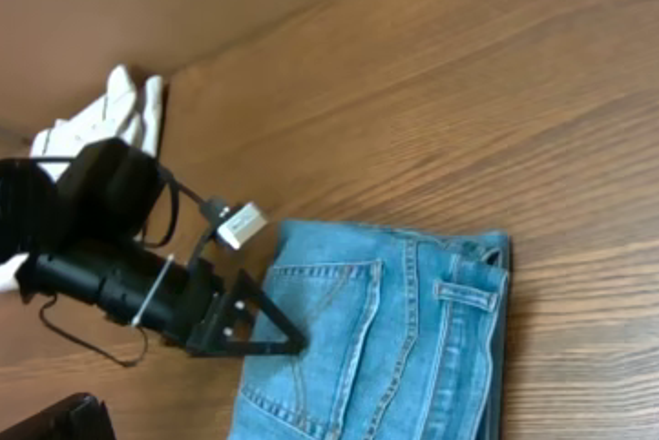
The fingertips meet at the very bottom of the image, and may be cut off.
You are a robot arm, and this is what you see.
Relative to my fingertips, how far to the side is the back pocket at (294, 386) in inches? Left: 2.9 in
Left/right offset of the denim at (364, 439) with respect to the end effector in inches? Left: 0.7 in
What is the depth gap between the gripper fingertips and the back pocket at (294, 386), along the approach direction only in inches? 11.6 in
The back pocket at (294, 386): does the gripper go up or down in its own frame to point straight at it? Down
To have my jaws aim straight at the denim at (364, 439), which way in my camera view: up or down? Down
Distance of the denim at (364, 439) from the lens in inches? 16.3 in
